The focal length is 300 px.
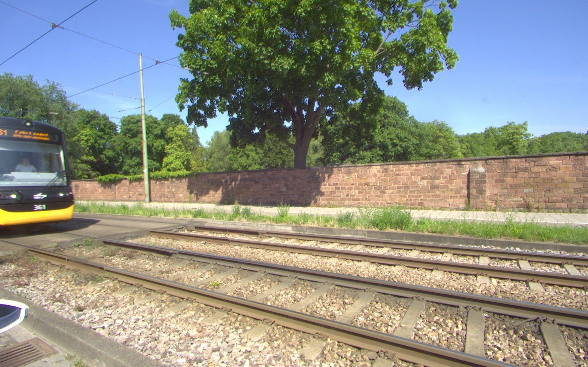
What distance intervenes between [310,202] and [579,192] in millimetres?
10512

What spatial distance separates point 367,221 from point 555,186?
286 inches

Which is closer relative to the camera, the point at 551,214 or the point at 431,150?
the point at 551,214

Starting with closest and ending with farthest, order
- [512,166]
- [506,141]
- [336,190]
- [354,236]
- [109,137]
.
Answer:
[354,236]
[512,166]
[336,190]
[506,141]
[109,137]

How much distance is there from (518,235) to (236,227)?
7973mm

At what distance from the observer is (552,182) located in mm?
10702

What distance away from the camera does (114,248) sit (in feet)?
25.3

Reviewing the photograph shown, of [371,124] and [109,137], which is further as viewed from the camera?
[109,137]

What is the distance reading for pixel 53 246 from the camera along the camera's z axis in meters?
7.58

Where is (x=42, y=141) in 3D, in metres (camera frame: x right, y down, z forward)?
(-8.82, -1.61, 10.52)

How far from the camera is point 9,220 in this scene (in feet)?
30.8

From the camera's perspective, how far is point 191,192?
2096 cm

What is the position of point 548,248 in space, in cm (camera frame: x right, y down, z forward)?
(523, 118, 619)

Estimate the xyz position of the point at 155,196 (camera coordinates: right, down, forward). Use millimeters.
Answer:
(-10722, 531, 23221)

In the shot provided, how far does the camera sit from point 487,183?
11.7 m

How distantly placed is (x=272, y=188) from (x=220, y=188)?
4.18 metres

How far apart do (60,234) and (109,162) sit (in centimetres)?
7566

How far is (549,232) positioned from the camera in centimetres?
654

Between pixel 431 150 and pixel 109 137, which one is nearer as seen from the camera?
pixel 431 150

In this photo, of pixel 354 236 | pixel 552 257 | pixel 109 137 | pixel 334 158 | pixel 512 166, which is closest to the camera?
pixel 552 257

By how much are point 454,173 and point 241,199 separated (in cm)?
1170

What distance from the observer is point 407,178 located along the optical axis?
13.3 m

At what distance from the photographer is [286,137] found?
51.5ft
